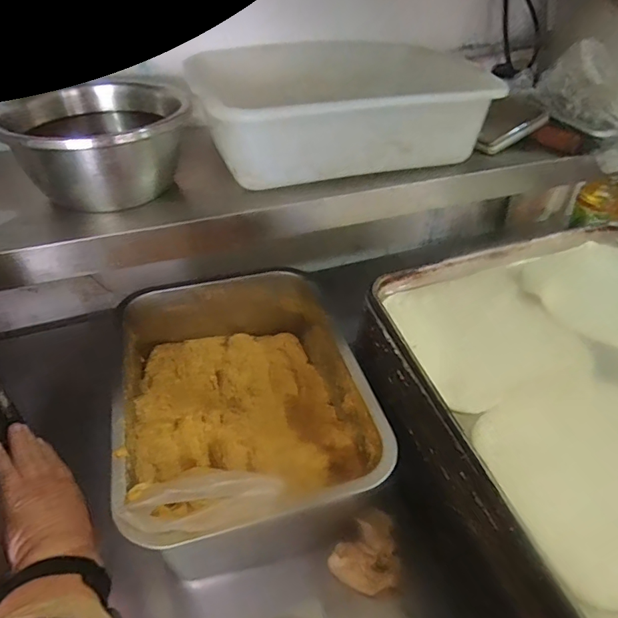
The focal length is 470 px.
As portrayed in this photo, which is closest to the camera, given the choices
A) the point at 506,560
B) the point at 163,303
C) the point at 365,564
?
the point at 506,560

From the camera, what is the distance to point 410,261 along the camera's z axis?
41.61 inches

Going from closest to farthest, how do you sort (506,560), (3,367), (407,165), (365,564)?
(506,560)
(365,564)
(407,165)
(3,367)

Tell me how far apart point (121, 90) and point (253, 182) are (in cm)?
18.6

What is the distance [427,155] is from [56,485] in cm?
53.4

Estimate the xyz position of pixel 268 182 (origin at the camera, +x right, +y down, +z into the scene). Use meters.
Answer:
(-0.044, -0.138, 0.510)

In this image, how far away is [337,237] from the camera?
901 millimetres

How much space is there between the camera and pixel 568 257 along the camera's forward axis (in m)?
0.612

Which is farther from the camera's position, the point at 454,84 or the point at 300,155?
the point at 454,84

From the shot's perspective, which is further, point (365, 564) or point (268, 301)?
point (268, 301)

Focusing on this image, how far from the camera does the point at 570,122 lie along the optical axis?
629mm

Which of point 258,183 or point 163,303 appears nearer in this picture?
point 258,183

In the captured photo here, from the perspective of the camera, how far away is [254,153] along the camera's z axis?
48.1cm

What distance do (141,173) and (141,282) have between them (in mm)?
368

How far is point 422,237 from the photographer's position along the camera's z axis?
3.410ft

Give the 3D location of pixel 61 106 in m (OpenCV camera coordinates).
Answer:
(-0.267, -0.218, 0.504)

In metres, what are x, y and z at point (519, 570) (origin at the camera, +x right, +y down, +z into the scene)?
(0.163, 0.202, 0.362)

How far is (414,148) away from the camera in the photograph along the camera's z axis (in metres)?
0.545

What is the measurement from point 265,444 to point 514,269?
0.386 meters

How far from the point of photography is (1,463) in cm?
42.8

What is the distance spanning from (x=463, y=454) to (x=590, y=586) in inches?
4.95

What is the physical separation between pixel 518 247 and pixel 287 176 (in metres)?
0.334

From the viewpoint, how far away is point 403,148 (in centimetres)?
52.8
